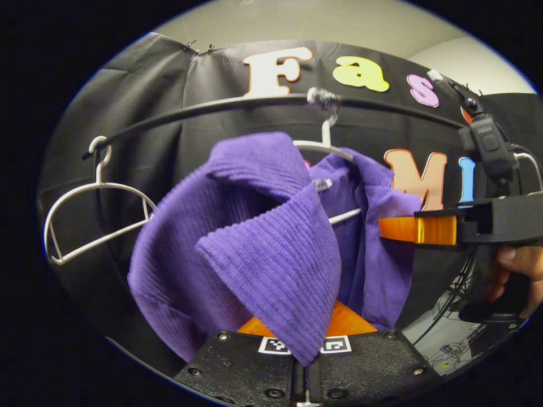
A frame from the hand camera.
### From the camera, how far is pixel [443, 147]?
0.435 metres

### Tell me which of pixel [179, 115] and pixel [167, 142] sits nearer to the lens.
pixel [179, 115]

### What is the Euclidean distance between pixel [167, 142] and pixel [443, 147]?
1.006 metres

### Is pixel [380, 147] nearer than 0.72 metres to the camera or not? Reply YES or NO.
YES

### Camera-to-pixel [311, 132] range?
0.524 metres

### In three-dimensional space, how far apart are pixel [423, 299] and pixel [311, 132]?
1.046 metres

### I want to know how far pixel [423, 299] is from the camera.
0.551 metres

